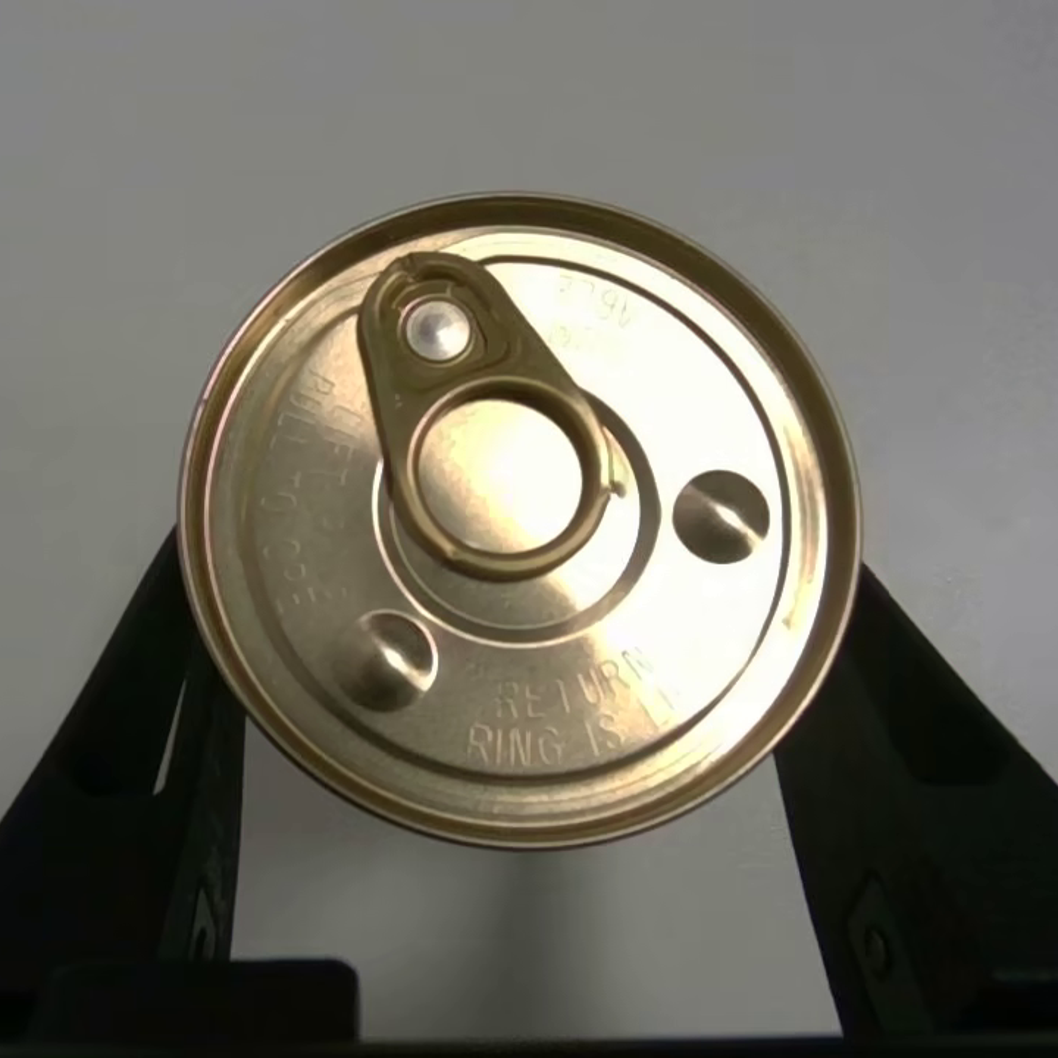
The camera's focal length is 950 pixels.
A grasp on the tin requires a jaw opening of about 7 centimetres.
